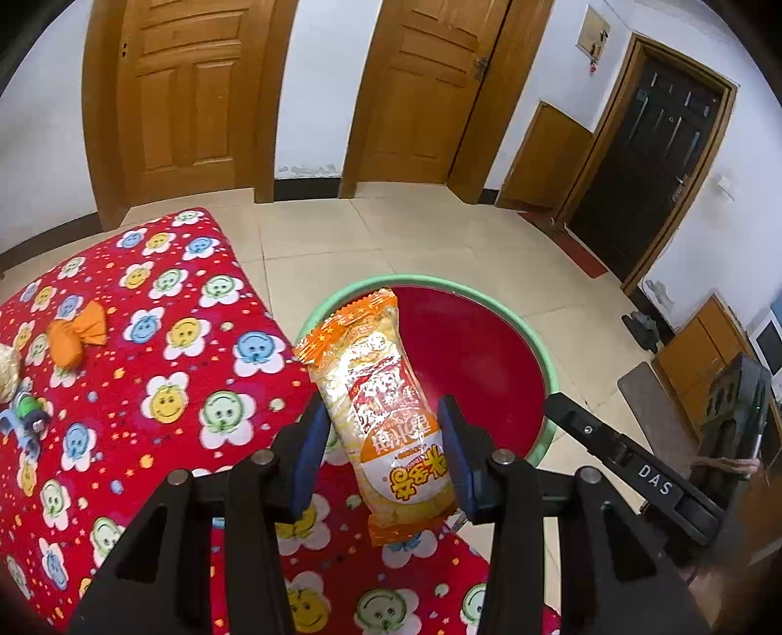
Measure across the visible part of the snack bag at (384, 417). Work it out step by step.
Real size ≈ 3.5 cm
Endpoints: (338, 436), (425, 401)
Size in the image = √((425 − 338)² + (436 − 401)²) = 94 px
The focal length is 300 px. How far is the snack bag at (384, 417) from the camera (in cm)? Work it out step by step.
Distance from the camera = focal length × real size ÷ size in the image = 300 × 3.5 ÷ 94 = 11.2 cm
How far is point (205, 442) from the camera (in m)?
0.142
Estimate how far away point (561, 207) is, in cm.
209.3
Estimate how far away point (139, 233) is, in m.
0.245
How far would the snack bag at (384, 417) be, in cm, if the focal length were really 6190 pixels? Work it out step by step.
Distance from the camera = focal length × real size ÷ size in the image = 6190 × 3.5 ÷ 94 = 230.5 cm
